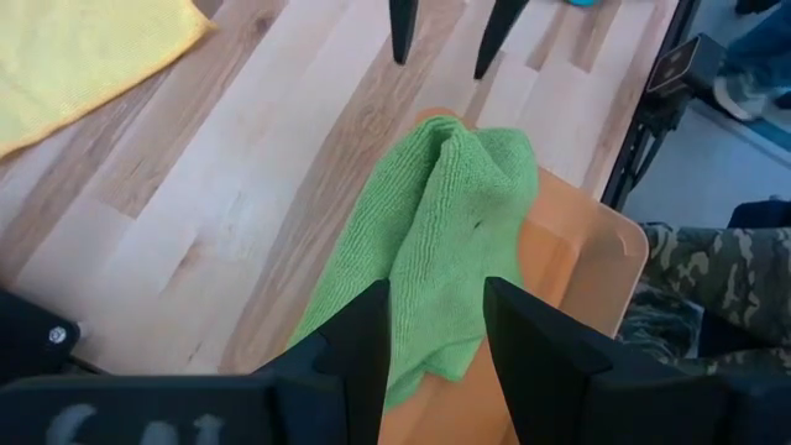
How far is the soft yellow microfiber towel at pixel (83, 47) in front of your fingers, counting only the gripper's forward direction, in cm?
Roughly 23.6 centimeters
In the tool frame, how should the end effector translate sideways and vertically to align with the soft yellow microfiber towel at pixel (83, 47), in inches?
10.0 inches left / 3.2 inches up
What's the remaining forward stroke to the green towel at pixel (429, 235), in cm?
Roughly 8.7 centimeters
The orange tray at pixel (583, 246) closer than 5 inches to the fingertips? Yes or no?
No
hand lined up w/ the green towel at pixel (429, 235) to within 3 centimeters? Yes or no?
Yes
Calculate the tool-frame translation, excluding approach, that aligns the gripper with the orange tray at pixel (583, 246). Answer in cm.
14.2 centimeters right / 7.3 centimeters down
